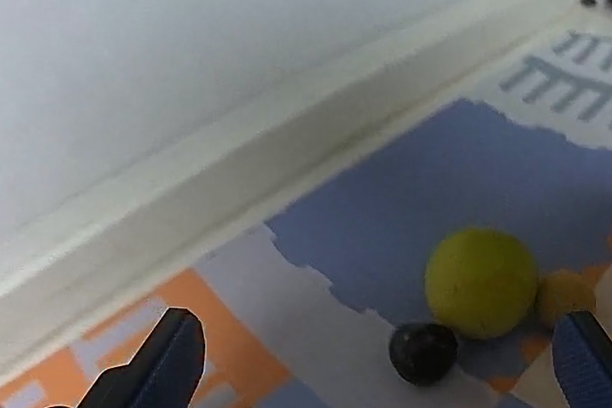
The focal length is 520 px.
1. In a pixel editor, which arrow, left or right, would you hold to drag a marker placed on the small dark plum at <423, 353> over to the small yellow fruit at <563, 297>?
right
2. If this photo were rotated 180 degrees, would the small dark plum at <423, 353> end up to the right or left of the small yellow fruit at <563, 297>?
right
